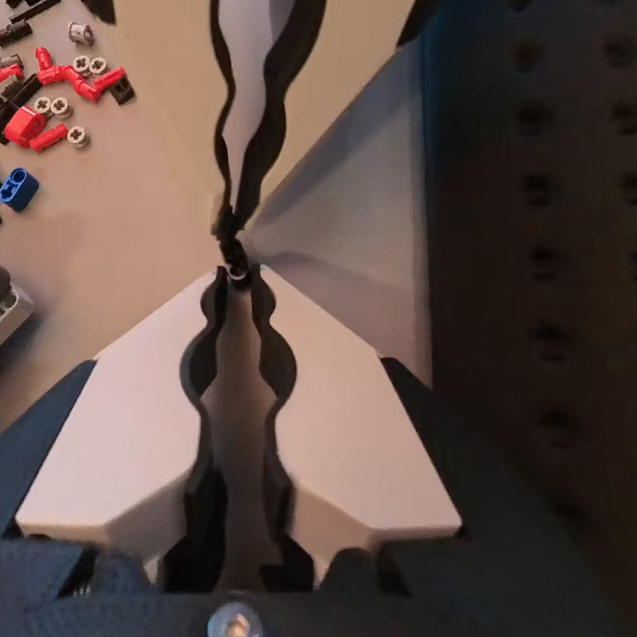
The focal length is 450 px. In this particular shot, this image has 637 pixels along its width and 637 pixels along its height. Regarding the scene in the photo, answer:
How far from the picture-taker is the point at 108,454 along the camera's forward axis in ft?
0.225

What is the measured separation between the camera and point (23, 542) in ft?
0.181

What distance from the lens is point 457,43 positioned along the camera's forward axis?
0.505ft

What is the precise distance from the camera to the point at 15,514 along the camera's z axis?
5.8cm

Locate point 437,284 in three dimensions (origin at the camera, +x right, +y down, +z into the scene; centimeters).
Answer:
(3.3, -1.0, 14.5)

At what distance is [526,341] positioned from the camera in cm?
13.0

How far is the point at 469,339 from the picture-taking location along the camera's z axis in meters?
0.135

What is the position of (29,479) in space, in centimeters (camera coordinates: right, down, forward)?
(-4.6, 2.5, 6.2)

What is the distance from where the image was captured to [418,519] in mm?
68

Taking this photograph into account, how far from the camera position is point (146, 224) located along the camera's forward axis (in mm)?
156

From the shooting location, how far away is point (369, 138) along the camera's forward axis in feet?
0.539

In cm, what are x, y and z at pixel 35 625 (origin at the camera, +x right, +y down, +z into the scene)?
(-3.2, 3.4, 4.4)
